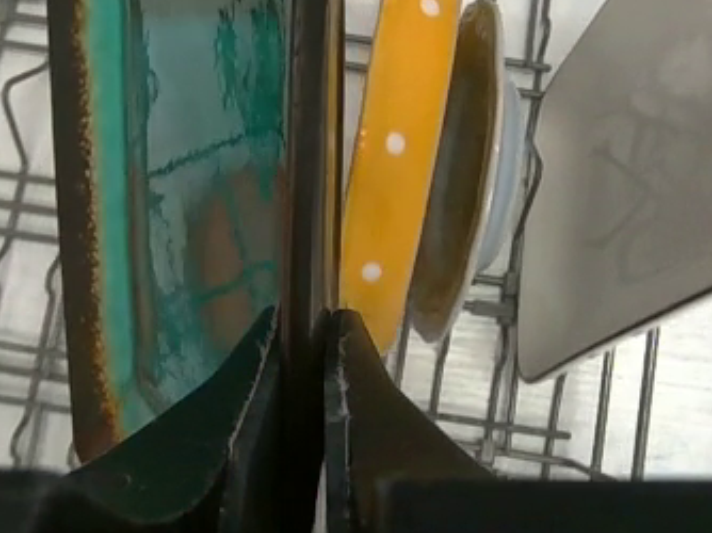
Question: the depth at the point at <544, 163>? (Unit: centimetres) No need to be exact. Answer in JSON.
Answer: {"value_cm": 41}

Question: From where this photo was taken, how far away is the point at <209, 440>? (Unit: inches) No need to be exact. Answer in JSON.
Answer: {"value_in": 3}

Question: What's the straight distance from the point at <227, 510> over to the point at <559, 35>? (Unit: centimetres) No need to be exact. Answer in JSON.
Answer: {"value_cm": 41}

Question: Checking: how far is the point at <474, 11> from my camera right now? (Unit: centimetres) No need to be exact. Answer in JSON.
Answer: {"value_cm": 31}

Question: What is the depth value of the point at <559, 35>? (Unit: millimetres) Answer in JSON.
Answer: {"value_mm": 444}

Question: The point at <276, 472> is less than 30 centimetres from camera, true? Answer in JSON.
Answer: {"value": true}

